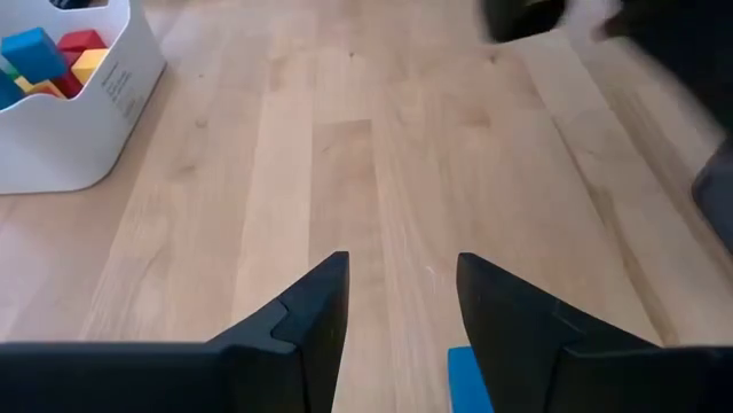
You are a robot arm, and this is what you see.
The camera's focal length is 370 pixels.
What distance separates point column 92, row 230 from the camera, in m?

0.268 m

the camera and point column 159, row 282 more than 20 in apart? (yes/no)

No

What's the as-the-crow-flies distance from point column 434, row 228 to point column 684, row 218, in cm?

15.5 cm

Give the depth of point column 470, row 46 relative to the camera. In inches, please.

13.8 in

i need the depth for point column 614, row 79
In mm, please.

305 mm

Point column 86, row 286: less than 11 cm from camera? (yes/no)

No

